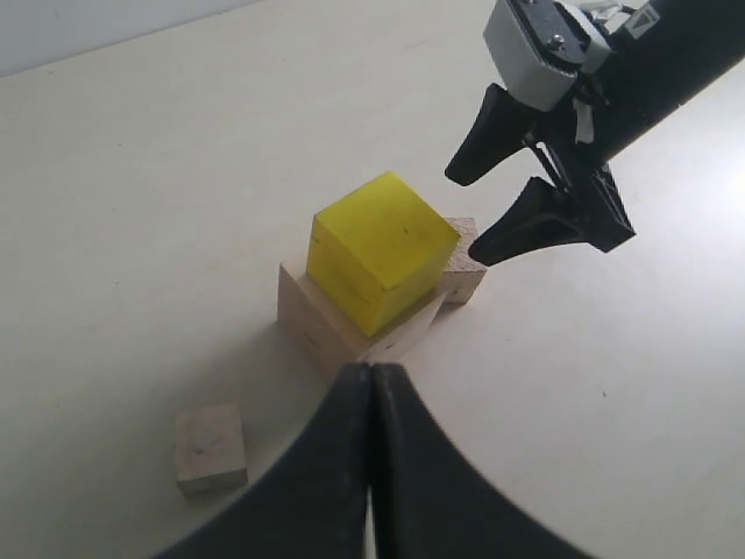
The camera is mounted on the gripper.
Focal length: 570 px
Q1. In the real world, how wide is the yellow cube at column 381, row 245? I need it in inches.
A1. approx. 3.2 in

